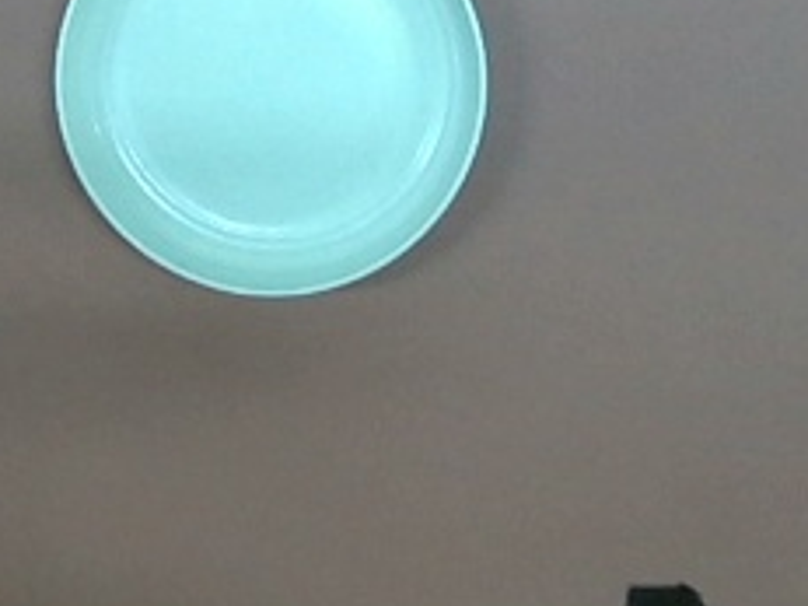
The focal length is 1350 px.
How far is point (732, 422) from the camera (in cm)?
65.5
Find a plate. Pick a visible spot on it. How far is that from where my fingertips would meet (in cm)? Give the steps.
Where the fingertips would meet: at (242, 579), depth ≈ 15.5 cm
Plate: at (267, 57), depth ≈ 63.0 cm
Forward = object depth − fingertip depth = 63.0 − 15.5 = 47.5 cm
Right of the fingertips ≈ -1.8 cm
Down from the fingertips ≈ -8.0 cm
Straight-line distance = √(forward² + right² + down²) = √(47.5² + (-1.8)² + (-8.0)²) = 48.2 cm
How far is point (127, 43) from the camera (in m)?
0.630
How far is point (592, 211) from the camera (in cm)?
64.4
